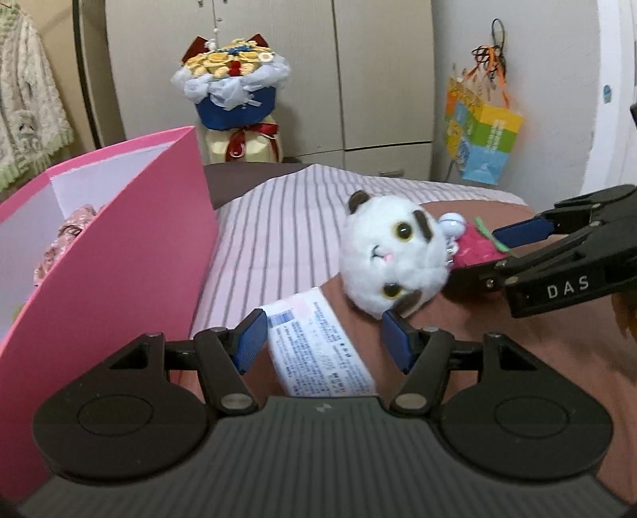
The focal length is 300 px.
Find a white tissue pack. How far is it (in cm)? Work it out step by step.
Location: (319, 347)
Edge pixels: (273, 366), (349, 339)
Apparent span = √((349 − 273)² + (366 − 339)²) = 81 px
Real span ≈ 4.1 cm
Distance from the camera = focal length × real span ÷ apparent span = 300 × 4.1 ÷ 81 = 15.2 cm
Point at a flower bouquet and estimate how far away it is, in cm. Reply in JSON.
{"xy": [235, 96], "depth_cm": 53.6}
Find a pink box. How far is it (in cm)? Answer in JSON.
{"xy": [120, 255], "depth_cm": 11.1}
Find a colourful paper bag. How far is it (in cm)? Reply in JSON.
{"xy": [478, 136], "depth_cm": 55.5}
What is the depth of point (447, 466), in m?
0.040
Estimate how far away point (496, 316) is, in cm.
17.6
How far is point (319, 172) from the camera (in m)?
0.423
